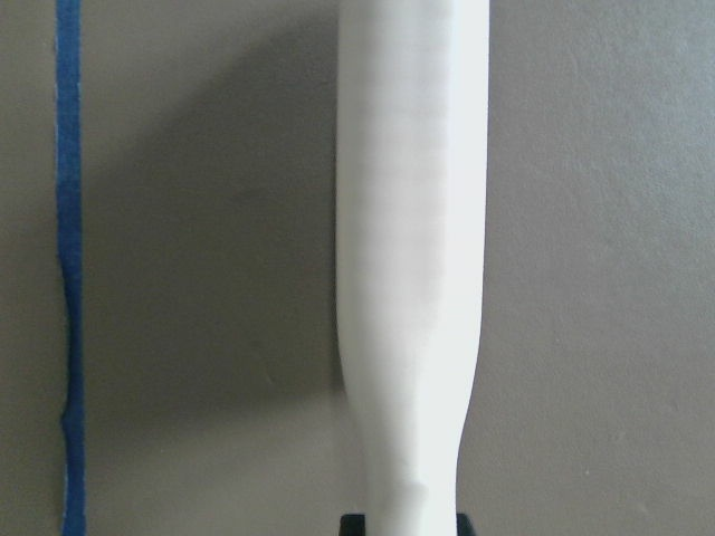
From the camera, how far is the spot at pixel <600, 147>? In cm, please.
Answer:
19.8 cm
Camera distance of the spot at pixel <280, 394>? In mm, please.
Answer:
205 mm
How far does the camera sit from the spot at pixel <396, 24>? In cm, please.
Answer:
11.1 cm
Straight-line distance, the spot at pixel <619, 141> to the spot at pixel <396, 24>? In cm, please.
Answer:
12.7 cm
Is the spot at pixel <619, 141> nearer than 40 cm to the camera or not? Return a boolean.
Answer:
true
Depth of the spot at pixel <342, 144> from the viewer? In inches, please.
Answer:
4.8 in
